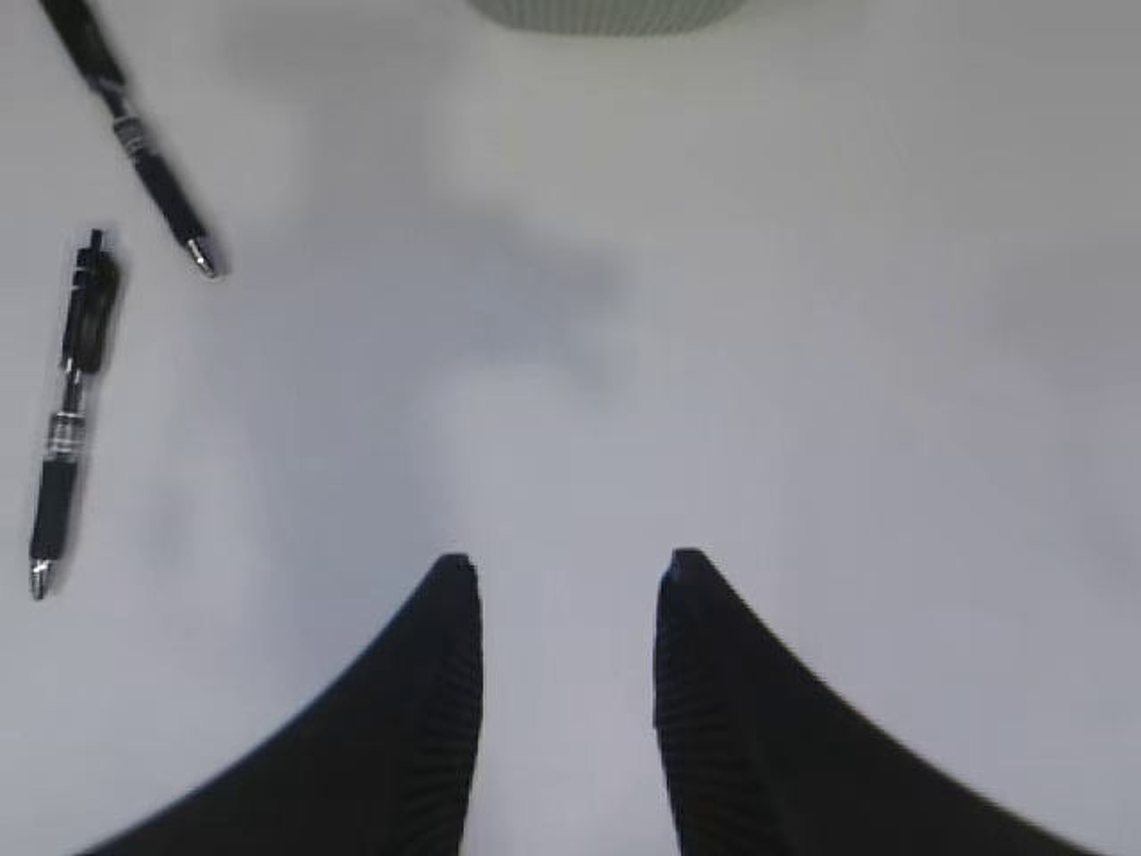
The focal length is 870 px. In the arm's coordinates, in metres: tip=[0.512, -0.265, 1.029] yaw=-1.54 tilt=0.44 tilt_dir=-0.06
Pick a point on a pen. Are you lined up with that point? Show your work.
Pen: at (97, 275)
Going straight down, the gripper lands at: (531, 461)
Error right in the image ≈ -0.171 m
Error up in the image ≈ 0.076 m
Image right, in the arm's axes = (cos(yaw), sin(yaw)) = (cos(-1.54), sin(-1.54)) = (0.031, -1.000)
Image up, in the arm's axes = (-sin(yaw), cos(yaw)) = (1.000, 0.031)
Move = error right × image right + error up × image up = -0.171 × (0.031, -1.000) + 0.076 × (1.000, 0.031) = (0.071, 0.173) m
Goal = tip + move = (0.512, -0.265) + (0.071, 0.173) = (0.583, -0.092) m
Length of the move = √(0.071² + 0.173²) = 0.187 m
Lined up (within 0.02 m)? 0.187 ≥ 0.02, so no
